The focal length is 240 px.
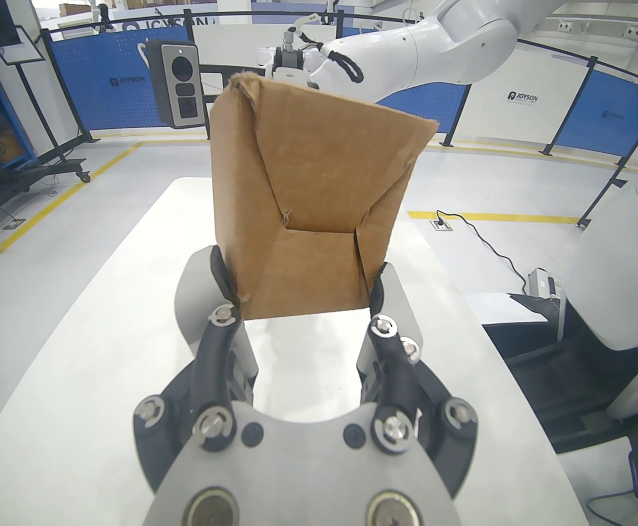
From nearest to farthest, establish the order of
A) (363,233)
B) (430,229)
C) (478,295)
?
(363,233), (478,295), (430,229)

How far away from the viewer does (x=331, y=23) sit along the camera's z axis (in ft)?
6.96

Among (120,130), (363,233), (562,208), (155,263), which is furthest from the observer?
(120,130)

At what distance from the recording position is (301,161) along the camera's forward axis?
0.283 ft

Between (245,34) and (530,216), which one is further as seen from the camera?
(245,34)

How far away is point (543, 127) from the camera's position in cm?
278.5

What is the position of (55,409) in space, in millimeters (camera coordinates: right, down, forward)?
(-268, 152, 229)

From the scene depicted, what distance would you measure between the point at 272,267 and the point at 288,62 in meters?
0.26

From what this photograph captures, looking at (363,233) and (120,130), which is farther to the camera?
(120,130)

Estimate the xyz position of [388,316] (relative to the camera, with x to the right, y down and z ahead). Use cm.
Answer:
(3.3, 2.0, 9.6)

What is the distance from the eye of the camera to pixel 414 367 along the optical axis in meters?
0.08

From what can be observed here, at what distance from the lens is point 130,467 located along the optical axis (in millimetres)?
204

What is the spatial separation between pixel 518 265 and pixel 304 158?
184.1cm

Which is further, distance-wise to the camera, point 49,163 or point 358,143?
point 49,163

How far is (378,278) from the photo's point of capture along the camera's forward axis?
11.6 cm

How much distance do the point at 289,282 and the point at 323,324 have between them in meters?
0.24

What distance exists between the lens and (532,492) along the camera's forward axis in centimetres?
19.9

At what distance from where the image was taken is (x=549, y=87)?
2456mm

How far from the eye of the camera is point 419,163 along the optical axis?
97.61 inches

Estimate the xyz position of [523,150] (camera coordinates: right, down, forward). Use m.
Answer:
(2.901, -1.552, 2.962)

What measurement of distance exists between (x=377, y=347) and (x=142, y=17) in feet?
11.30

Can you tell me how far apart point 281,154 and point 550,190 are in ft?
10.62

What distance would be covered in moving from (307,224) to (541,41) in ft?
14.11
